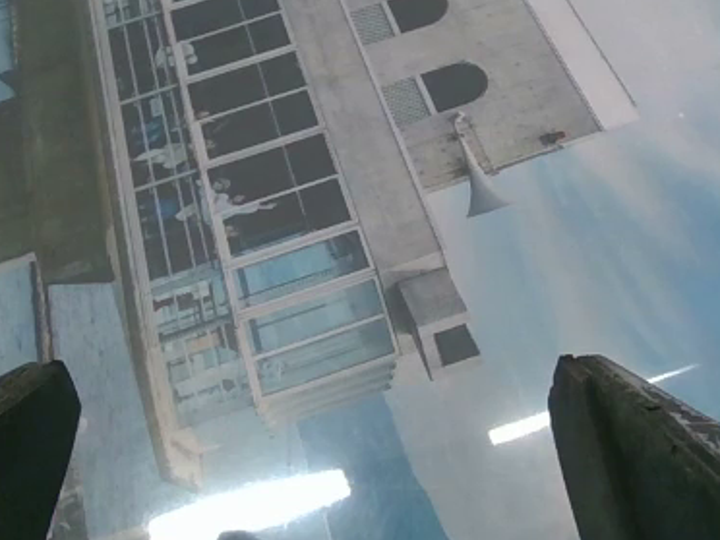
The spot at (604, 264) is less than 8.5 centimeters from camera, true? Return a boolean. false
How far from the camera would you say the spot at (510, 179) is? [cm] Around 22.8 centimeters.
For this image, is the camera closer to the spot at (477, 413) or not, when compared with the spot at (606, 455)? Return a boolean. false
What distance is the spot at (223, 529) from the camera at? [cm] The spot at (223, 529) sits about 19.3 centimeters away.
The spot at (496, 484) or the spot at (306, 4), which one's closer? That would be the spot at (496, 484).
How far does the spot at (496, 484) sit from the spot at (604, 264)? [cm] Around 6.3 centimeters.
